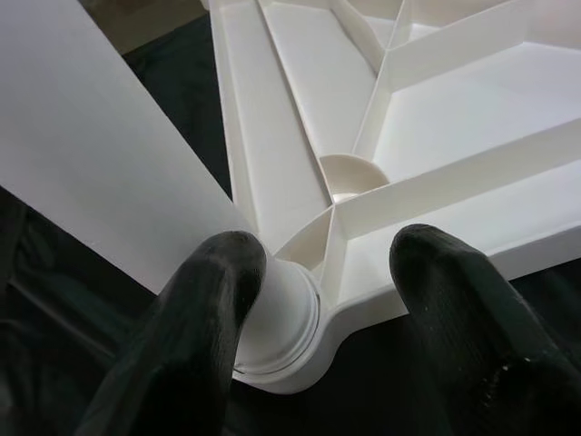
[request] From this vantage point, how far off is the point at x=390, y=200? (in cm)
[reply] 14.4 cm
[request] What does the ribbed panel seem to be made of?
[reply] White molded plastic
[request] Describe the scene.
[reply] A white ribbed panel, like the underside of a small table, lies on a dark surface. A long white leg meets its rounded corner, and two black gripper fingers reach in from the bottom of the view.
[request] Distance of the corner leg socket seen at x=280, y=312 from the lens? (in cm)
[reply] 10.8 cm
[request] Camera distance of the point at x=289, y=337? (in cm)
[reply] 11.2 cm
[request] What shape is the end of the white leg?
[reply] The end of the leg is round, like a cylinder.
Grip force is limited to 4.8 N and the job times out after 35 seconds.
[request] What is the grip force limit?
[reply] 4.8 N
